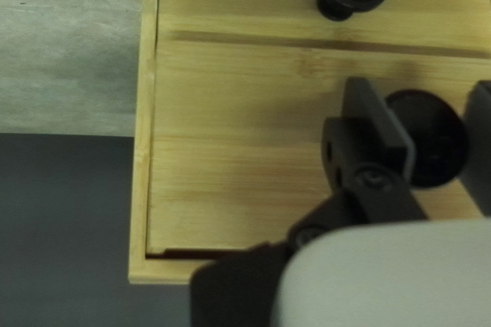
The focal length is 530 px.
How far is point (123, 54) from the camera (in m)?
0.405
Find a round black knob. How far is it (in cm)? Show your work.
Location: (436, 137)
Opposite edges: (418, 90), (446, 182)
Apparent span = √((446 − 418)² + (182 − 90)²) = 96 px
True span ≈ 2.8 cm
Depth = focal length × true span ÷ apparent span = 530 × 2.8 ÷ 96 = 15.5 cm
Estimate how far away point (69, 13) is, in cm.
34.6
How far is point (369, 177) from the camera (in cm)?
11.5
